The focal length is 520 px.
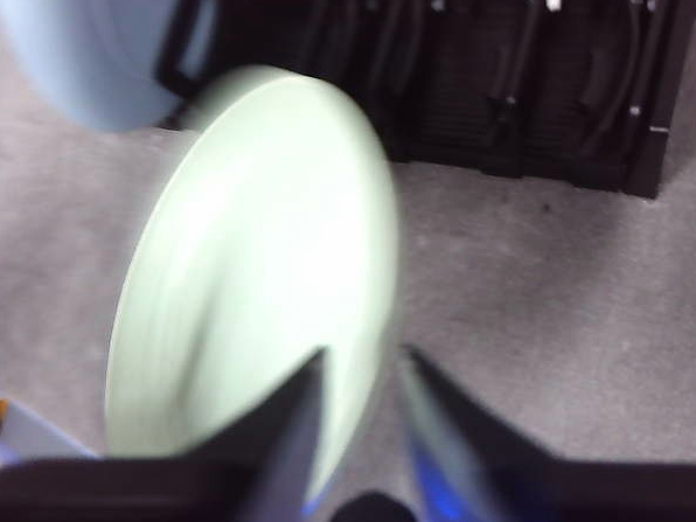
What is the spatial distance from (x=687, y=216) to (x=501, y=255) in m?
0.097

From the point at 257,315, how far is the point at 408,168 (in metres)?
0.170

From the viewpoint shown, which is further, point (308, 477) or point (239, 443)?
point (308, 477)

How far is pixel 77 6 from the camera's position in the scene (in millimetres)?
281

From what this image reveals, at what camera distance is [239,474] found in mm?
70

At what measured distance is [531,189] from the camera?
12.19 inches

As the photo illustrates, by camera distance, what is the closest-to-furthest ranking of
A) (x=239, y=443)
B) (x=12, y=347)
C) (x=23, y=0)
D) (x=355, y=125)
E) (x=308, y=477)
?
(x=239, y=443)
(x=308, y=477)
(x=355, y=125)
(x=23, y=0)
(x=12, y=347)

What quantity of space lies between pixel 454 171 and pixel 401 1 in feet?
0.342

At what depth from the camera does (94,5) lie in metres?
0.288

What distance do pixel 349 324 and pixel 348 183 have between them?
0.163 feet

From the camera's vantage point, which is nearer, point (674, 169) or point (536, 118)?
point (674, 169)

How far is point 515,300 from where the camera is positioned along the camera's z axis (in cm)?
30.0

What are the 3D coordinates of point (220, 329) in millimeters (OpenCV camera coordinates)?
(-57, 31, 237)

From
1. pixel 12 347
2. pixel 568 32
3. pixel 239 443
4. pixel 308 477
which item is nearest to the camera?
pixel 239 443

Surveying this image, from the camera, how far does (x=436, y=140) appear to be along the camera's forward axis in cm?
32.1

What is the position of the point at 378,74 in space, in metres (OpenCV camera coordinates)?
(0.016, -0.099, 0.278)

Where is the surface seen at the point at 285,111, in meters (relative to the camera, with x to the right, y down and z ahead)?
(-0.026, -0.063, 0.223)

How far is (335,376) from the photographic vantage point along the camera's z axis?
0.499 ft

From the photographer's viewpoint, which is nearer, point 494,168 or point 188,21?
point 494,168

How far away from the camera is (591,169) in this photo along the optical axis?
278 mm

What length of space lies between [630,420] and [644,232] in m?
0.099

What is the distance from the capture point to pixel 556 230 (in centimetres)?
29.9

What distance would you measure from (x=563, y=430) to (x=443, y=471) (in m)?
0.211
